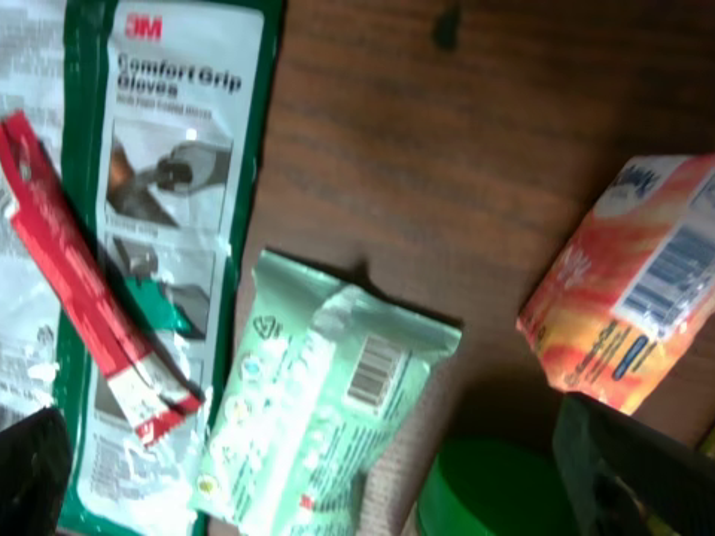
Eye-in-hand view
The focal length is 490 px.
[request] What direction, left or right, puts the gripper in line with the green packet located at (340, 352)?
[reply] For the green packet located at (340, 352), it's right.
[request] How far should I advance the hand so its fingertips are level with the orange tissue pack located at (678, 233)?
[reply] The orange tissue pack located at (678, 233) is 4.5 centimetres ahead.
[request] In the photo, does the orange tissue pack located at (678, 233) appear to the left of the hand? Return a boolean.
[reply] False
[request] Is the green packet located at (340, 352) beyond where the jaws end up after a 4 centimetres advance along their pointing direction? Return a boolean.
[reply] True
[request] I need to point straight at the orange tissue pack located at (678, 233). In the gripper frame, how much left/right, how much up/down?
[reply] The alignment correction needed for the orange tissue pack located at (678, 233) in the gripper frame is 9.8 centimetres right and 2.7 centimetres up.
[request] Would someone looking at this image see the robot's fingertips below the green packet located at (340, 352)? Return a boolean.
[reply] True.
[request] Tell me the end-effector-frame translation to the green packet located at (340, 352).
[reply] The TCP reaches the green packet located at (340, 352) after a tool-frame translation of 1.5 centimetres right, 3.4 centimetres down and 8.1 centimetres forward.
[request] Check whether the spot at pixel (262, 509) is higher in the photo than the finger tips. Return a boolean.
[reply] False.
